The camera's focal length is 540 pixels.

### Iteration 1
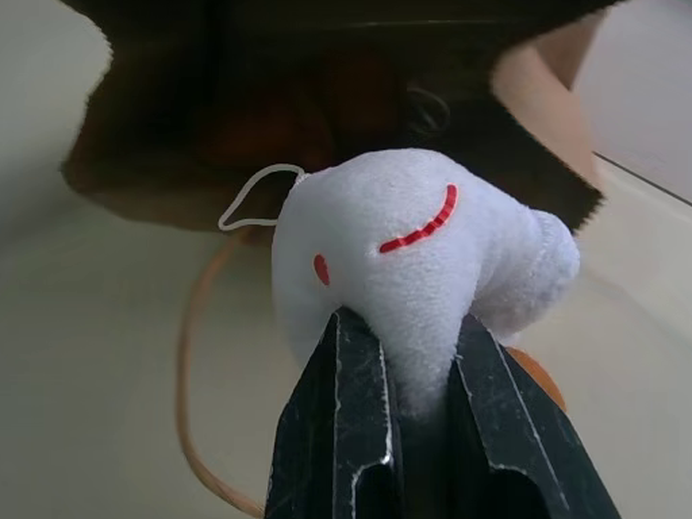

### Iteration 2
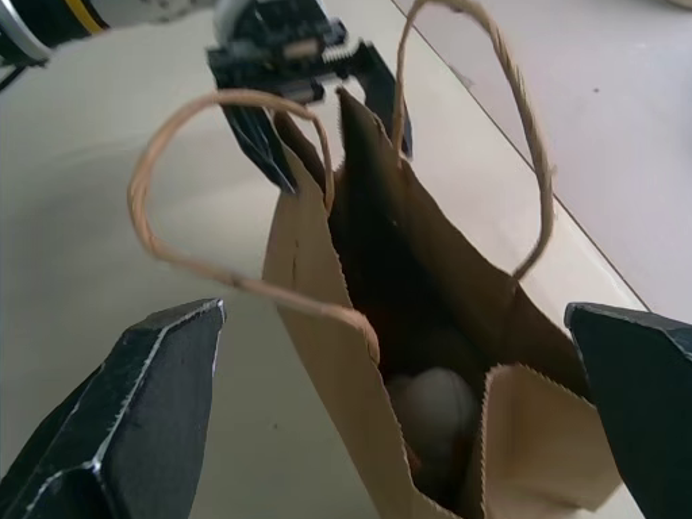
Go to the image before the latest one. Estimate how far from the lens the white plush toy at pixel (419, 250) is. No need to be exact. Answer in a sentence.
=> It's about 77 mm away.
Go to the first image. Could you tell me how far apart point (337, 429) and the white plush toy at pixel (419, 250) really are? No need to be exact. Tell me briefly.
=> 29 mm
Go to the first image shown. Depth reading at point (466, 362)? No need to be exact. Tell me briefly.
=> About 69 mm.
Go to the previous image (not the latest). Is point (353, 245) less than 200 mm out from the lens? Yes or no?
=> yes
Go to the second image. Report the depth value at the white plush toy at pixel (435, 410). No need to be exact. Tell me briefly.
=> 249 mm.
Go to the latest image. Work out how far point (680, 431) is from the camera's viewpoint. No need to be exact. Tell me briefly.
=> Looks like 70 mm.
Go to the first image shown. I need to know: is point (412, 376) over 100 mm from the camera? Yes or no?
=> no
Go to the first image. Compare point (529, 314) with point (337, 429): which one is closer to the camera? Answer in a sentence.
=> The nearer one is point (337, 429).
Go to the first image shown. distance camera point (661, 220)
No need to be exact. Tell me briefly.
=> 204 mm from the camera.
